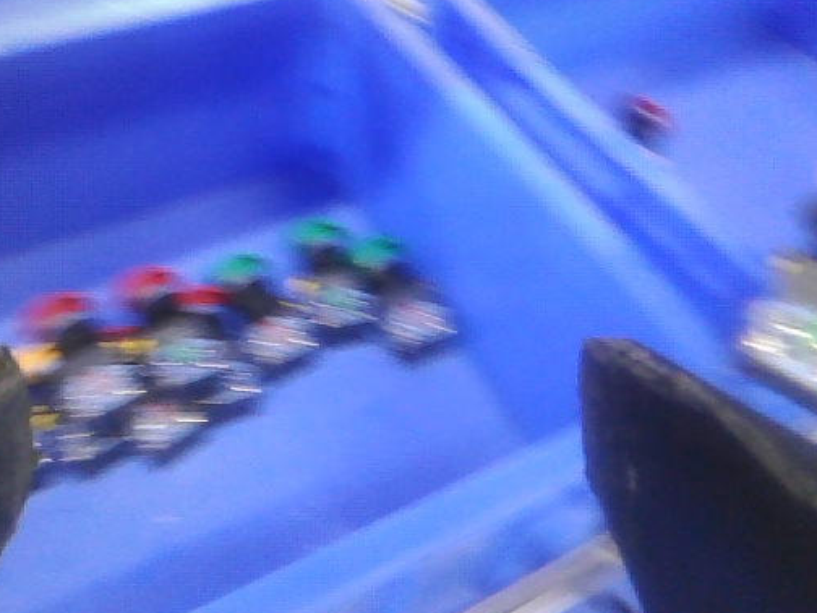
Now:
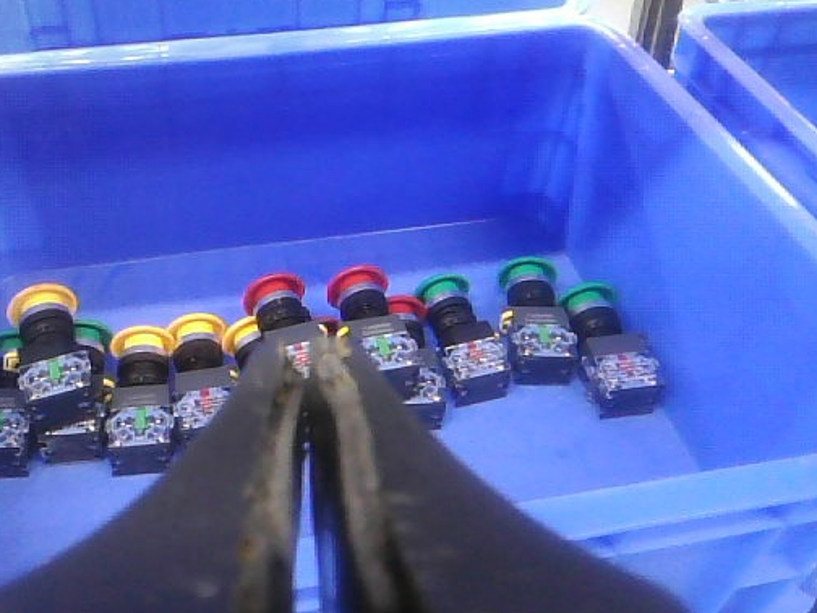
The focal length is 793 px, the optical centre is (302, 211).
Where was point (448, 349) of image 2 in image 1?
[256, 333]
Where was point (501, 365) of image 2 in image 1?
[310, 341]
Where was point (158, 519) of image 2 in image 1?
on the gripper
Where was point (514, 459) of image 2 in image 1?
[334, 429]
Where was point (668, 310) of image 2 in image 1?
[450, 256]
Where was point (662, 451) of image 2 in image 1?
[463, 386]
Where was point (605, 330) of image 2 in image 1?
[399, 283]
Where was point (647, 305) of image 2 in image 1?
[432, 252]
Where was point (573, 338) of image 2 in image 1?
[371, 300]
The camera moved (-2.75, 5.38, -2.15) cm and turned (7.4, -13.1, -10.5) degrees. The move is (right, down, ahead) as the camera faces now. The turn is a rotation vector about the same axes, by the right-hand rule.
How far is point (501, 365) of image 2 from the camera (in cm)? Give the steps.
Same point in image 1: (310, 341)
Lens distortion: small
With the camera's turn undone = (310, 341) rotated by (-7.4, 13.1, 10.5) degrees = (462, 470)
Parallax in y = 470 − 365 = 105 px
Pixels from centre = 470 − 211 = 259 px
Depth = (focal length × move down − pixels from centre × move ahead) ÷ parallax = (793 × 5.38 − 259 × (-2.15)) ÷ 105 = (4266.34 − (-556.85)) ÷ 105 = 4823.19 ÷ 105 = 45.9 cm
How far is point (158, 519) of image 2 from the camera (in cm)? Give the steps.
Same point in image 1: it moves with the camera, so can't triangulate
Depth by eye ≈ 7.3 cm
